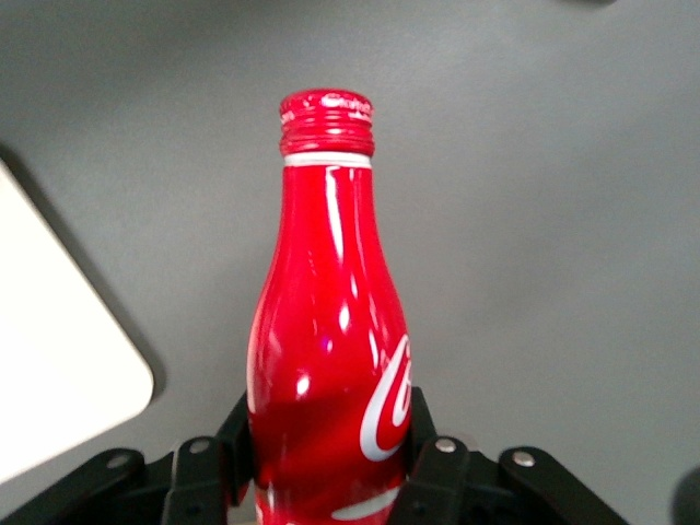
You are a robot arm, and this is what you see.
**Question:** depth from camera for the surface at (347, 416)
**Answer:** The distance from the camera to the surface at (347, 416) is 11.2 centimetres.

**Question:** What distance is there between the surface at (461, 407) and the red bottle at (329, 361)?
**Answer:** As the crow flies, the surface at (461, 407) to the red bottle at (329, 361) is 35.4 centimetres.

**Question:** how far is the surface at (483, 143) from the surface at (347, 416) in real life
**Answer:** Going straight from the surface at (347, 416) to the surface at (483, 143) covers 31.1 centimetres.

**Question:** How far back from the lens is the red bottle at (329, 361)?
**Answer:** The camera sees the red bottle at (329, 361) at a depth of 11.1 centimetres.

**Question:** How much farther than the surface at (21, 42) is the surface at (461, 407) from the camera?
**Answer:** The front-to-back separation from the surface at (21, 42) back to the surface at (461, 407) is 10.8 centimetres.

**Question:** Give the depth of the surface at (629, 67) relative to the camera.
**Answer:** The range from the camera to the surface at (629, 67) is 35.8 centimetres.

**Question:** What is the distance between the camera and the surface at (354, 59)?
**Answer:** The camera is separated from the surface at (354, 59) by 33.9 centimetres.

